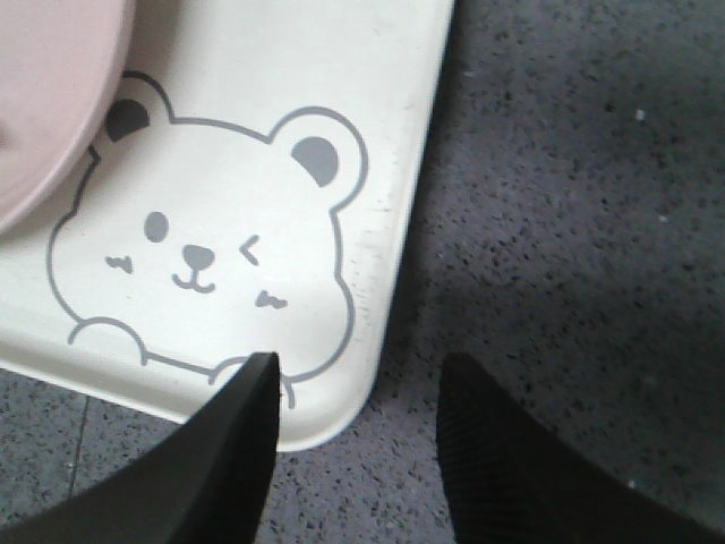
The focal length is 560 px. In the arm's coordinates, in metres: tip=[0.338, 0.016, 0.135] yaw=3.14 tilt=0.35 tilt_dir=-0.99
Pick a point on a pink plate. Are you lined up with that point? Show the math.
Pink plate: pixel (64, 48)
Going straight down, the gripper lands at: (396, 331)
Gap right in the image ~ -0.117 m
Gap up in the image ~ 0.093 m
Image right, in the arm's axes = (cos(yaw), sin(yaw)) = (cos(3.14), sin(3.14)) = (-1.000, 0.002)
Image up, in the arm's axes = (-sin(yaw), cos(yaw)) = (-0.002, -1.000)
Move = gap right * image right + gap up * image up = -0.117 * (-1.000, 0.002) + 0.093 * (-0.002, -1.000) = (0.117, -0.093) m
New position = tip + move = (0.338, 0.016) + (0.117, -0.093) = (0.455, -0.077) m
Length of the move = sqrt(0.117**2 + (-0.093)**2) = 0.149 m
Lined up (within 0.02 m)? 0.149 >= 0.02, so no
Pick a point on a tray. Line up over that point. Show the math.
Tray: pixel (228, 223)
Going straight down, the gripper lands at: (396, 331)
Gap right in the image ~ -0.058 m
Gap up in the image ~ 0.034 m
Image right, in the arm's axes = (cos(yaw), sin(yaw)) = (cos(3.14), sin(3.14)) = (-1.000, 0.002)
Image up, in the arm's axes = (-sin(yaw), cos(yaw)) = (-0.002, -1.000)
Move = gap right * image right + gap up * image up = -0.058 * (-1.000, 0.002) + 0.034 * (-0.002, -1.000) = (0.058, -0.034) m
New position = tip + move = (0.338, 0.016) + (0.058, -0.034) = (0.396, -0.018) m
Length of the move = sqrt(0.058**2 + (-0.034)**2) = 0.067 m
Lined up before the move (within 0.02 m)? 0.067 >= 0.02, so no
